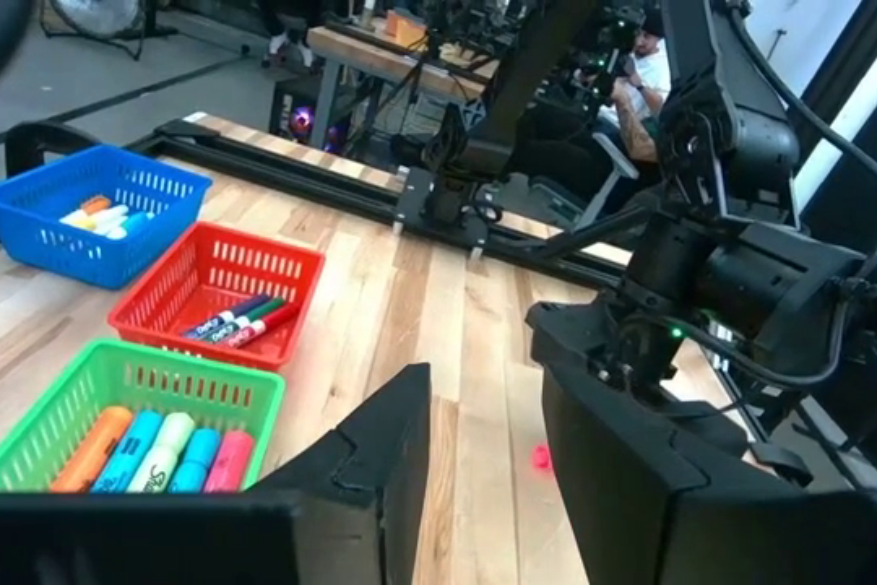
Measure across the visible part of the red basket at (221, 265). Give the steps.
Actual size ≈ 13.5 cm
Opposite edges: (145, 275), (304, 317)
Apparent size = √((304 − 145)² + (317 − 275)²) = 164 px
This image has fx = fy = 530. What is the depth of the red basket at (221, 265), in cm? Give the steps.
Depth = focal length × actual size ÷ apparent size = 530 × 13.5 ÷ 164 = 43.6 cm
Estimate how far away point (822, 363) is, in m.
0.289
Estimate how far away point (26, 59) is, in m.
3.029
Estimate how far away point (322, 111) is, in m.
1.964
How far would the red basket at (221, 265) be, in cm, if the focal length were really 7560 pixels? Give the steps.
Depth = focal length × actual size ÷ apparent size = 7560 × 13.5 ÷ 164 = 622.3 cm
